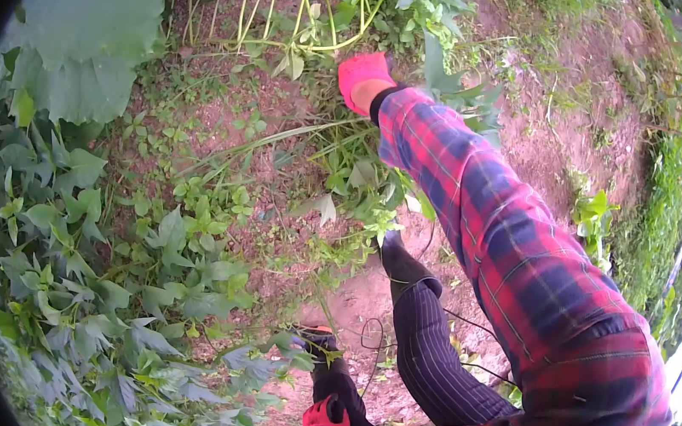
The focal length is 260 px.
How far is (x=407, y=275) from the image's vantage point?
610mm

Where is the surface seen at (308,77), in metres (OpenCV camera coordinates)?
(-0.064, -0.247, 0.433)

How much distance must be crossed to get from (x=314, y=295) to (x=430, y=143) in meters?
0.63

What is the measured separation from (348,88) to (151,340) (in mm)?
512

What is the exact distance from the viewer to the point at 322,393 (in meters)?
0.54

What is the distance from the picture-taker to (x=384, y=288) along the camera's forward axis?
0.86 m

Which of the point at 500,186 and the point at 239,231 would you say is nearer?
the point at 500,186

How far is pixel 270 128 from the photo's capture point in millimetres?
445

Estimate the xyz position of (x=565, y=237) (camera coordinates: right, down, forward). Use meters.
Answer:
(0.171, 0.019, 0.145)

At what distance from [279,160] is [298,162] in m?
0.05

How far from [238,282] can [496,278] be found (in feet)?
1.39

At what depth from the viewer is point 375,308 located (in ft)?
2.89

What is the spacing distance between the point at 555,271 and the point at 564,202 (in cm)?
98.5

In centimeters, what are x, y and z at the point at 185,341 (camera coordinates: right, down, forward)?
(-26.6, 21.4, 34.6)

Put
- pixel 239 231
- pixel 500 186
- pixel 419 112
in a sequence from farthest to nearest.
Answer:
pixel 239 231, pixel 419 112, pixel 500 186

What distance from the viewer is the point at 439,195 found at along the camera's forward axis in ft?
0.75

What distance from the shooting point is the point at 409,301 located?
52.3 cm

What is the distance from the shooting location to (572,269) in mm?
121

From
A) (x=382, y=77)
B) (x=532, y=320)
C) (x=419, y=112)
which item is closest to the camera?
(x=532, y=320)

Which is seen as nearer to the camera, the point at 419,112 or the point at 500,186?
the point at 500,186

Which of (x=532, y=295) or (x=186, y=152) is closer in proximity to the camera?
(x=532, y=295)

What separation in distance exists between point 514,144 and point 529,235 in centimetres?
89.8

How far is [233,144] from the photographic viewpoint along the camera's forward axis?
1.451 feet
